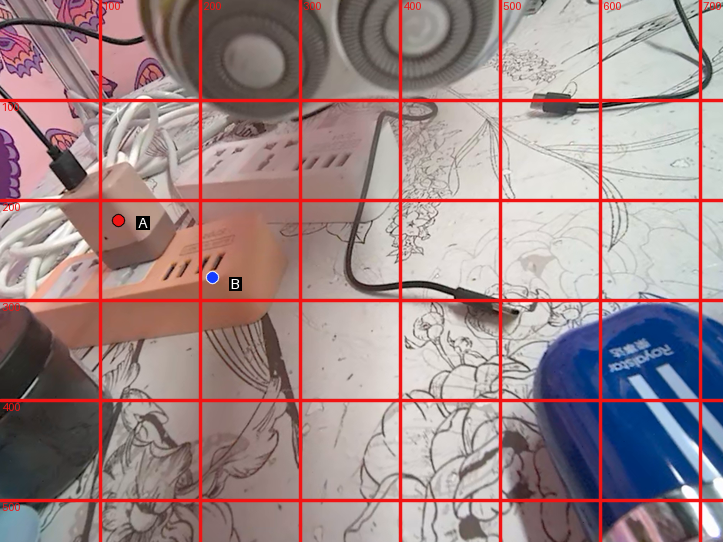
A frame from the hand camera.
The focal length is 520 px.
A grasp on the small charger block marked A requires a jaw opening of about 4.5 cm.
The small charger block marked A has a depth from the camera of 27.0 cm.
